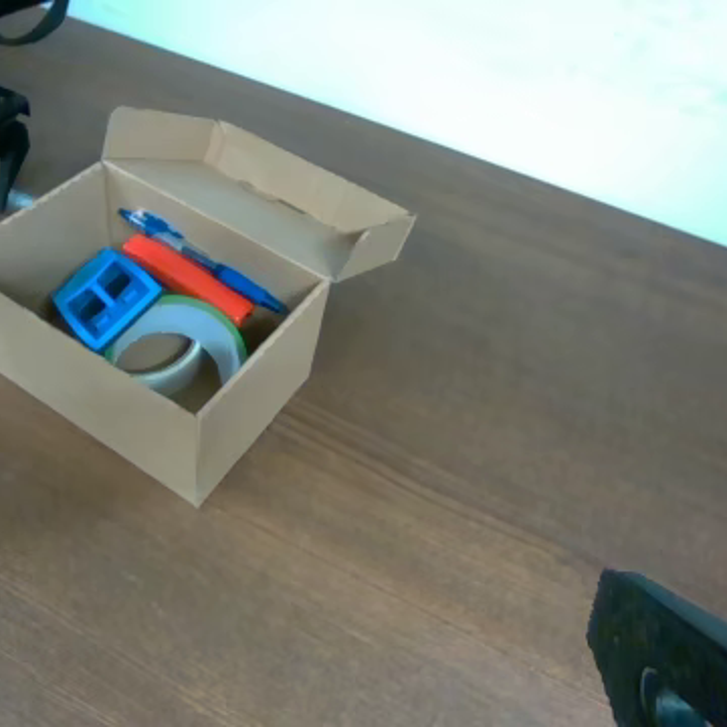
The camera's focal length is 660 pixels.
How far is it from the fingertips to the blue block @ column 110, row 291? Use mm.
338 millimeters
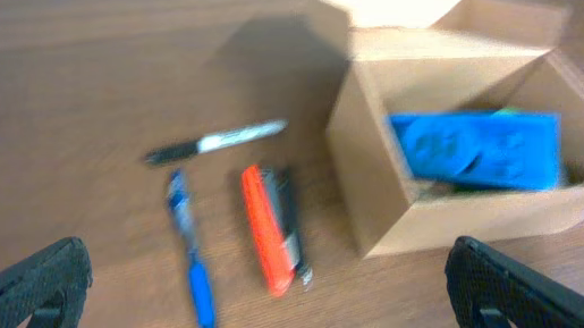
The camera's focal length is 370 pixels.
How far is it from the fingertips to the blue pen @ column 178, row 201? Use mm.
232 millimeters
